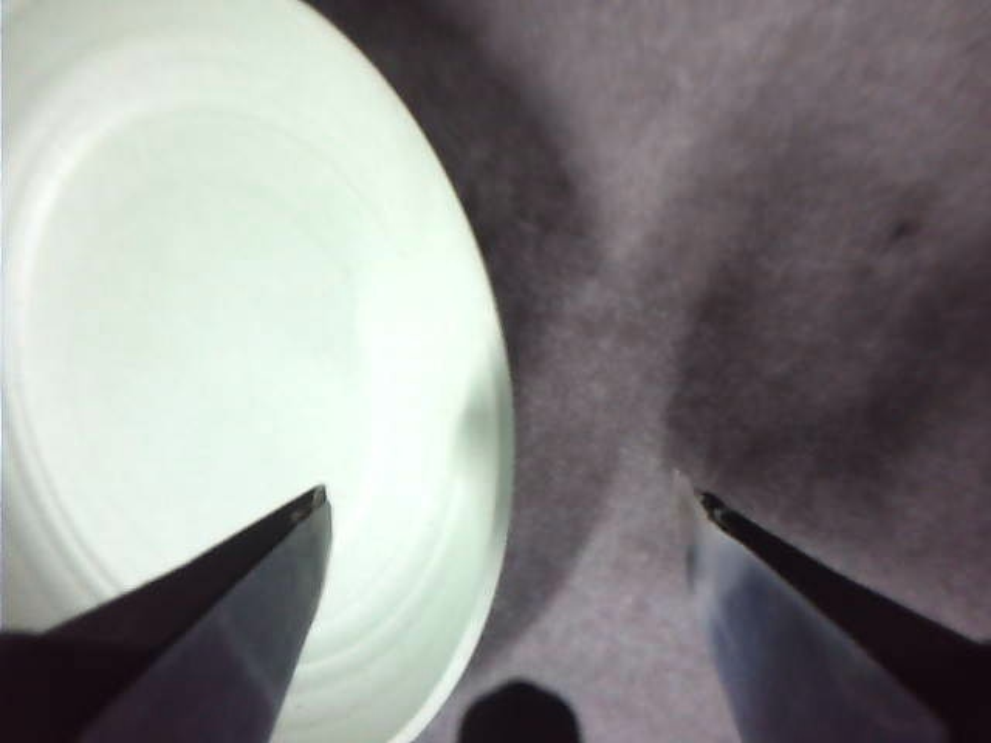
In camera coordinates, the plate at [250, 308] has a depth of 17.2 cm.
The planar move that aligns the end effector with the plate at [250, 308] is 6.3 cm to the left and 2.4 cm up.
